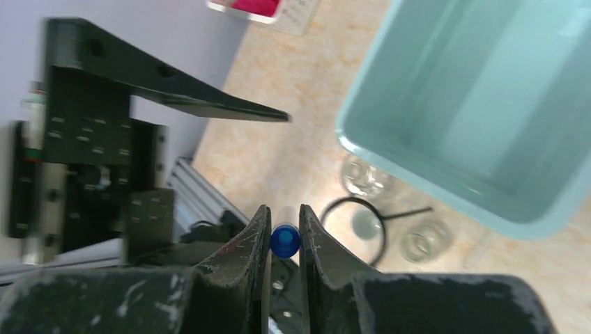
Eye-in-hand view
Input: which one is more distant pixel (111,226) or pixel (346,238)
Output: pixel (346,238)
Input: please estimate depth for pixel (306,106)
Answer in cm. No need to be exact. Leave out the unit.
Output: 53
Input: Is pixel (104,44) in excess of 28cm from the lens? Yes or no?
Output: No.
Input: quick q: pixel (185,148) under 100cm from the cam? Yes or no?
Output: Yes.
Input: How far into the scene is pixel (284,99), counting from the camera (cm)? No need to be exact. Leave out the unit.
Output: 56
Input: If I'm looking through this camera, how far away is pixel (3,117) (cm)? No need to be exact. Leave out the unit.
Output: 47
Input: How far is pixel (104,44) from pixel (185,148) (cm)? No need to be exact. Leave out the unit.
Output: 62
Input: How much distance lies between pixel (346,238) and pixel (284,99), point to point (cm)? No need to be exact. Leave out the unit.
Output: 27
